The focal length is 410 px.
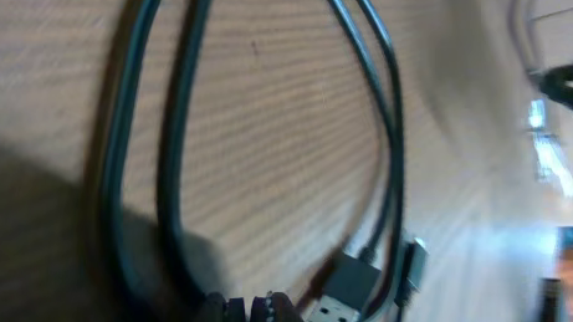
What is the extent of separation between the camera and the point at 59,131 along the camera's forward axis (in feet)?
0.241

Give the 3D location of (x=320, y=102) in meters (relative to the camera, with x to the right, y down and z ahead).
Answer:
(0.012, -0.022, 0.153)

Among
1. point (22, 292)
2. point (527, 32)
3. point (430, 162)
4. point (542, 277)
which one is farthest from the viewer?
point (527, 32)

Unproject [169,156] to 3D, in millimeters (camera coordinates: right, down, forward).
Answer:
(-28, -1, 93)

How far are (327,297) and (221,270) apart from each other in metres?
0.045

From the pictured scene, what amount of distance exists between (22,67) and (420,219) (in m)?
0.200

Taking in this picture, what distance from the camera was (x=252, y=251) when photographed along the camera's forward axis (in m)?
0.113

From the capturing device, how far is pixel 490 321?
31.9 centimetres

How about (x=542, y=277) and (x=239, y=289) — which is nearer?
(x=239, y=289)

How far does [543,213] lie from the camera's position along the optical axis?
64.5 centimetres

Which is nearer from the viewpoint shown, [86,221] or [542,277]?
[86,221]

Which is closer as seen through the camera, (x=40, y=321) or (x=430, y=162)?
(x=40, y=321)

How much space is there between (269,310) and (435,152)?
20.1 cm

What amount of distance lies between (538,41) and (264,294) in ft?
2.845

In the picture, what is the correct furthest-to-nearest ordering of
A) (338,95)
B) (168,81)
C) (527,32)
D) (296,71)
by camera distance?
(527,32)
(338,95)
(296,71)
(168,81)

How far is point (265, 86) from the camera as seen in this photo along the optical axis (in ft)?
0.418

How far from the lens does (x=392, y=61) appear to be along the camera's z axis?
0.210 metres

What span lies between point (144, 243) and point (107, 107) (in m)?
0.030

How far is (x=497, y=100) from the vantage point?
44.5cm

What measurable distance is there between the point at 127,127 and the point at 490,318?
328 millimetres

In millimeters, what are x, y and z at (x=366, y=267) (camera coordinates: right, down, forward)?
(28, 38, 146)

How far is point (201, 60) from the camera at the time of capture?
0.349ft

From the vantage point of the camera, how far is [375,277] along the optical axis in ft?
0.476
